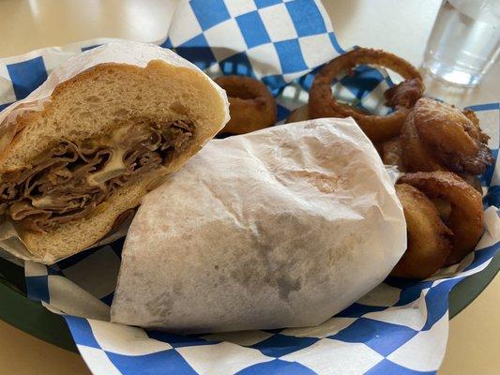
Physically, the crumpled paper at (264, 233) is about 0.142 meters in length.
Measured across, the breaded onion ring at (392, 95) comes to 0.073 meters.
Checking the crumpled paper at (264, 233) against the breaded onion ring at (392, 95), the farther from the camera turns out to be the breaded onion ring.
